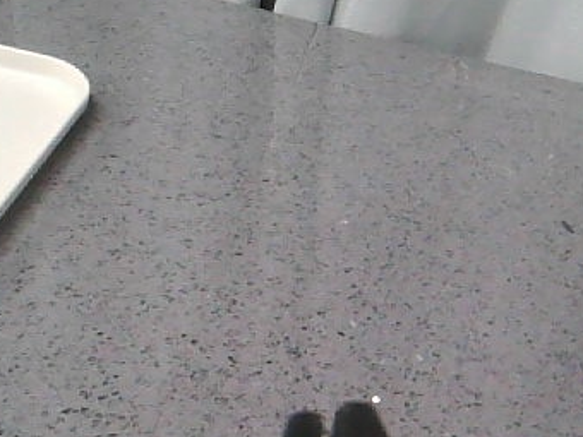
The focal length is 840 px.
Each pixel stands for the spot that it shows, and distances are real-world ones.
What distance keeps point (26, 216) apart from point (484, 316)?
20.9cm

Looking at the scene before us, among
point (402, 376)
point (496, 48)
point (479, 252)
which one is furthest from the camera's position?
point (496, 48)

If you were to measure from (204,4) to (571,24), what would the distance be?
0.853 feet

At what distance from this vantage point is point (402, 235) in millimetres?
414

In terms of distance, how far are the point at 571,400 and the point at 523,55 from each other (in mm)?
355

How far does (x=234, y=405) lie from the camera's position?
1.022ft

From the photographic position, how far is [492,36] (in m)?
0.633

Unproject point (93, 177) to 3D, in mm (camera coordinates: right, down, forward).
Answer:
(-95, -20, 413)

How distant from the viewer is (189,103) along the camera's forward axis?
0.484 metres

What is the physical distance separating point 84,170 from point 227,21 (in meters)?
0.204

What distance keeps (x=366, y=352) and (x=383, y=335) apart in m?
0.014

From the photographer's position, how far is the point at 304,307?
14.20 inches

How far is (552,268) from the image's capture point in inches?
16.17

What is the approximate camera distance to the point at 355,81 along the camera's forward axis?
54.0 centimetres

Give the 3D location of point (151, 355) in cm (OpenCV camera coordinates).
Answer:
(-5.4, 5.3, 32.6)

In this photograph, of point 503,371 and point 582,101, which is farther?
point 582,101

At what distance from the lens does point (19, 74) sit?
18.62 inches

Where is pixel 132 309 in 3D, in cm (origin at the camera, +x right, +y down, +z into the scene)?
(-6.4, 3.7, 34.4)

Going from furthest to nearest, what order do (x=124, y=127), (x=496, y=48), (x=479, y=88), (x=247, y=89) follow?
(x=496, y=48)
(x=479, y=88)
(x=247, y=89)
(x=124, y=127)

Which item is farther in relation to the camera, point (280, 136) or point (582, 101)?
point (582, 101)

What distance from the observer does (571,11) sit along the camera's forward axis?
59.7 cm

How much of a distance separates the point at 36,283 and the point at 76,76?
152 millimetres

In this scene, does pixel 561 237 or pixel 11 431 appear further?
pixel 561 237
